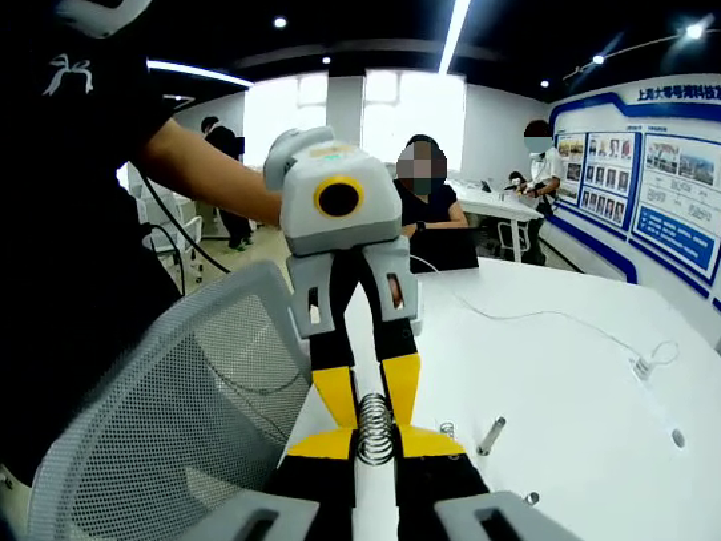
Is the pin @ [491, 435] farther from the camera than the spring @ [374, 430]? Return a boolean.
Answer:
true
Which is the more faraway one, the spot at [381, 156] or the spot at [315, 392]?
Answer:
the spot at [381, 156]
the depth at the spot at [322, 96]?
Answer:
4.20 m
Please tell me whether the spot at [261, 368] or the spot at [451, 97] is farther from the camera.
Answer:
the spot at [451, 97]
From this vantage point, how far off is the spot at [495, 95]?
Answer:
3.58 m
